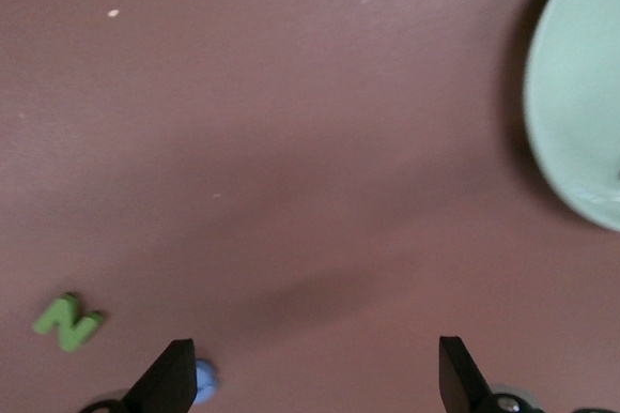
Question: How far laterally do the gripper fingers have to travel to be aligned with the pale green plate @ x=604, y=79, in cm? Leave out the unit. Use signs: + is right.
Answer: 17.6

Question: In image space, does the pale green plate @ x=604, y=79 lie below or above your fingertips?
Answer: above

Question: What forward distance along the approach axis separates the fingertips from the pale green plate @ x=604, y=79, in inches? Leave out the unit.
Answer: 4.3

